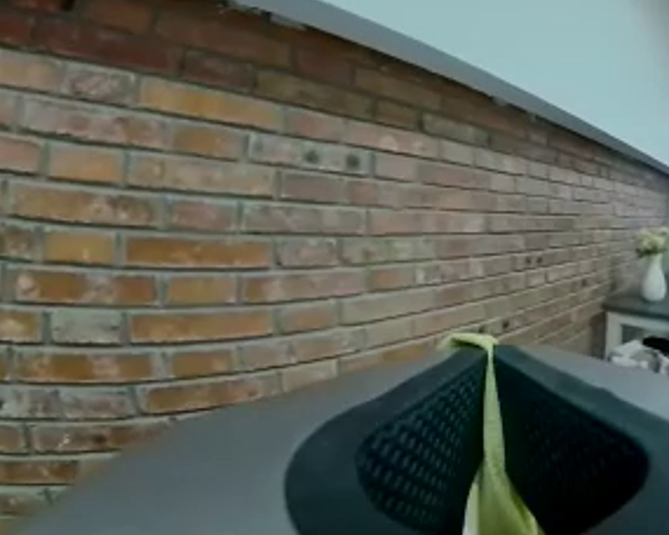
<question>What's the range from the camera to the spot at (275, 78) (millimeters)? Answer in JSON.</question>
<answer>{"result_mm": 594}</answer>
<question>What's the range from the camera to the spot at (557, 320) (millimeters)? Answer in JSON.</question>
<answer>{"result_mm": 1080}</answer>
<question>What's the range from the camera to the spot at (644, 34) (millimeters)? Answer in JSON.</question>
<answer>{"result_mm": 1017}</answer>
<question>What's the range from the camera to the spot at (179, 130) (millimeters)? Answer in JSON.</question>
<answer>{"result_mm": 553}</answer>
